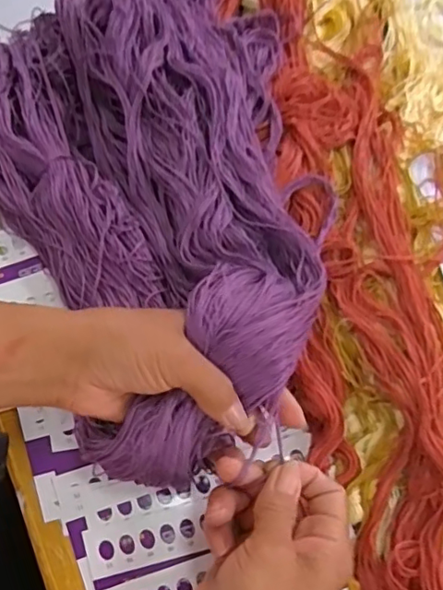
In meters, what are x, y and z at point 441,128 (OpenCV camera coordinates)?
(0.168, -0.126, 0.524)

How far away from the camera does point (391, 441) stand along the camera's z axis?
1.267ft

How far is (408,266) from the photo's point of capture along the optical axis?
42.6cm

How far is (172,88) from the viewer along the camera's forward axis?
433mm

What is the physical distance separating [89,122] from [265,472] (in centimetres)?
29.0

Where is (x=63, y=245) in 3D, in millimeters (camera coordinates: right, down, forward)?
(-115, -33, 392)

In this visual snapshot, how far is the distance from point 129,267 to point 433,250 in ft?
0.726

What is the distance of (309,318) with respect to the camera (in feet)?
1.168

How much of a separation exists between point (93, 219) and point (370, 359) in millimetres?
211

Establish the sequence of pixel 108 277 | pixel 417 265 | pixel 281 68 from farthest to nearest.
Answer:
1. pixel 281 68
2. pixel 417 265
3. pixel 108 277

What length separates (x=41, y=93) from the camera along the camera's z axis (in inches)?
17.17

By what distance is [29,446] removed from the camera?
1.133 feet

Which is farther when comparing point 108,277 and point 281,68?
point 281,68

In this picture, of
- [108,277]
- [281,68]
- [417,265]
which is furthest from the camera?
[281,68]

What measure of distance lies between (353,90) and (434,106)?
7.8 cm

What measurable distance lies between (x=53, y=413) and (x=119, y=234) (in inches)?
5.21

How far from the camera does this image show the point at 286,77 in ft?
1.648

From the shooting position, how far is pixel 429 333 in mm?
409

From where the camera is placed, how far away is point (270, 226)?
1.326ft

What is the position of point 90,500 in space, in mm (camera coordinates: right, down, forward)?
(-86, 134, 338)

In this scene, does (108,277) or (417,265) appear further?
(417,265)

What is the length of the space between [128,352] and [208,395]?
0.051 metres
